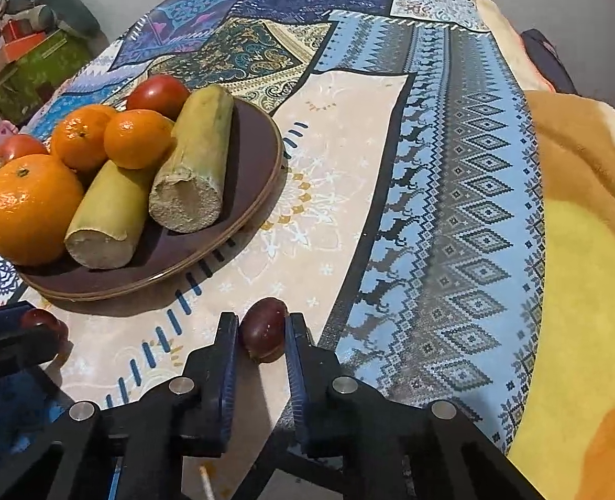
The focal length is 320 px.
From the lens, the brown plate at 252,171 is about 171 mm away.
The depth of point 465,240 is 132 mm.
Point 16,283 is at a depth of 139 mm.
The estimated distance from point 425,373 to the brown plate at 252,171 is 131 mm.
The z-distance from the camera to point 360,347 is 123 mm.
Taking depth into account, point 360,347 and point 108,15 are 1742 mm apart.
